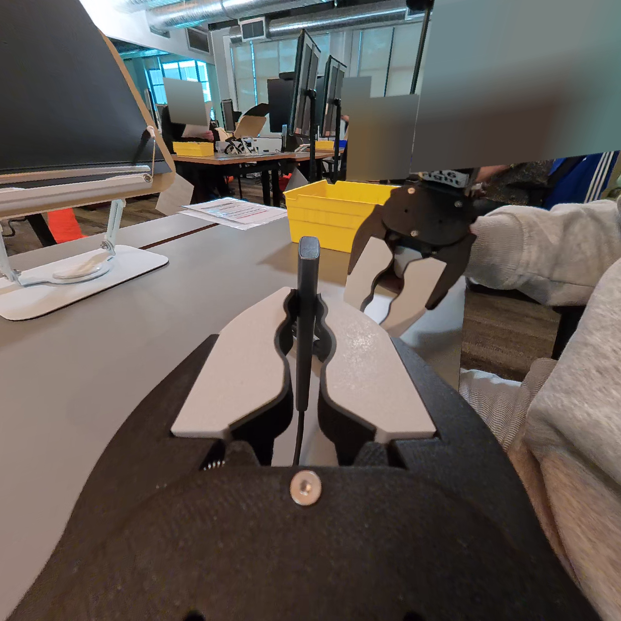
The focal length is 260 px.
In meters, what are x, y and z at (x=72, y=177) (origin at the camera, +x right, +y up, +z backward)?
(-0.293, 0.164, -0.321)

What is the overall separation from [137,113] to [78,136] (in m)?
0.10

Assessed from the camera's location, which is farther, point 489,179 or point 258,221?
point 489,179

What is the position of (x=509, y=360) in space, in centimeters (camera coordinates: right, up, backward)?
(100.7, -25.4, -131.6)

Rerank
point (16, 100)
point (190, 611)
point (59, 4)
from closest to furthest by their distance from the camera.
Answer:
point (190, 611), point (16, 100), point (59, 4)

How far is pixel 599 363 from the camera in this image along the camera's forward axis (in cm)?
18.5

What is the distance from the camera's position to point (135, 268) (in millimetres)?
444

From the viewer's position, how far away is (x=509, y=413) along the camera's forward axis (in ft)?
1.01

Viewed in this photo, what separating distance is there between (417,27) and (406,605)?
7.62m

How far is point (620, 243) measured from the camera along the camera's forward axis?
275mm

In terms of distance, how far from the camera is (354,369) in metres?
0.08

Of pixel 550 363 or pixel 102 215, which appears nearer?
pixel 550 363

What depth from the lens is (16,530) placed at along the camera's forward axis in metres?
0.16

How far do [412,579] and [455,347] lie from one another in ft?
0.99

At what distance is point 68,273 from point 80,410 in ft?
0.96

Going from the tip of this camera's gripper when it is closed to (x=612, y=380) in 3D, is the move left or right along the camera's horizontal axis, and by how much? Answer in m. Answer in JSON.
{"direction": "right", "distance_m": 0.203}

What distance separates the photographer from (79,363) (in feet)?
0.88

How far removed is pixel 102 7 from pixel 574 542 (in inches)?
335.25

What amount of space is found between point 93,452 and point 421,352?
309 millimetres

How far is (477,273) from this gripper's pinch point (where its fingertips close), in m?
0.26

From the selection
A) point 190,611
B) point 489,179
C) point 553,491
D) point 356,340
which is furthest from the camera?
point 489,179

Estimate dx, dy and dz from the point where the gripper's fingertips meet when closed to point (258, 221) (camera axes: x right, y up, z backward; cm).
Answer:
(-13.9, 23.2, -56.2)

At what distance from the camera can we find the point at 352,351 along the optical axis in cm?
8.7

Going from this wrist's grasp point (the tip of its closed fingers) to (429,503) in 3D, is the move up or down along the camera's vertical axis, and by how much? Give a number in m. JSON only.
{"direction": "down", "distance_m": 0.045}

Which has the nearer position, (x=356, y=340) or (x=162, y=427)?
(x=162, y=427)

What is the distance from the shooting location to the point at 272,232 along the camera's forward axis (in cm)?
63.5

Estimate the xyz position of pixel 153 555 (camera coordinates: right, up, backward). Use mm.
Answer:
(-25, -39, -42)
